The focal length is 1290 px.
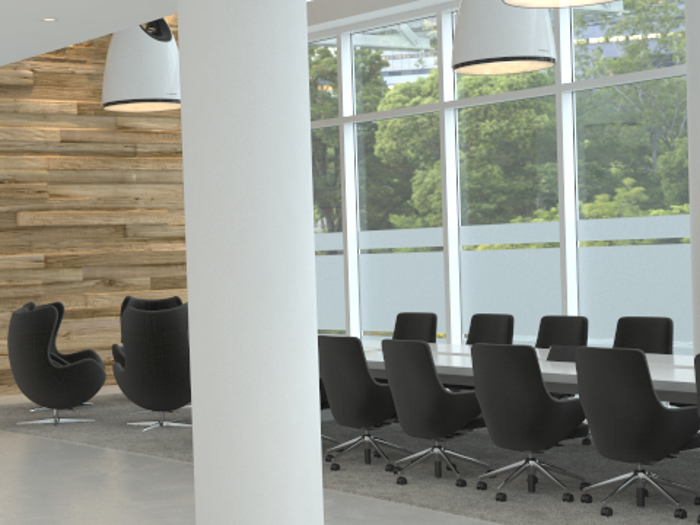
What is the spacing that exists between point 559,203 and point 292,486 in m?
7.92

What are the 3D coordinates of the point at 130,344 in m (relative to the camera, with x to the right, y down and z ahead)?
(-1.96, 0.74, 11.45)

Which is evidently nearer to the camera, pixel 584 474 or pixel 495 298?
pixel 584 474

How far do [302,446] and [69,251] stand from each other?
9.69 metres

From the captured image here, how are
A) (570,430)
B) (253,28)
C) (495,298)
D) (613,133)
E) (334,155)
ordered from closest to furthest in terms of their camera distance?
1. (253,28)
2. (570,430)
3. (613,133)
4. (495,298)
5. (334,155)

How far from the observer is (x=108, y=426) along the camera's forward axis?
1183 cm

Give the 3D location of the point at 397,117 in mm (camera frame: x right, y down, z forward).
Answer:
(544, -1712, 15505)

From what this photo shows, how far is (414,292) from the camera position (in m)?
15.4

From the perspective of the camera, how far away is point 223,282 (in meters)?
6.32

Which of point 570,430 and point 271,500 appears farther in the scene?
point 570,430

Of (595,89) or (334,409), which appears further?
(595,89)

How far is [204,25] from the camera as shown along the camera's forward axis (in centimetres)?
633

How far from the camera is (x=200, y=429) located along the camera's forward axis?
644 cm

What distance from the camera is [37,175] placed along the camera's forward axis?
15.2m

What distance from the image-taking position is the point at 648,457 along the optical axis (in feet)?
24.7

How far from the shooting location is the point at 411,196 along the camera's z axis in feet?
50.5

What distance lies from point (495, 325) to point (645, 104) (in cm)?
310

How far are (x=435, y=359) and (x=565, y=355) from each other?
0.94 meters

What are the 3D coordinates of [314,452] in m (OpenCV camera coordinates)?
(-0.18, 0.96, 6.49)

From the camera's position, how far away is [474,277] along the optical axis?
14.8 metres

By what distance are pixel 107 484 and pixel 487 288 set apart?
6720 millimetres

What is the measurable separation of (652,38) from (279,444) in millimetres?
8068

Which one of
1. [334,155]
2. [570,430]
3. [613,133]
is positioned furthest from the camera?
[334,155]
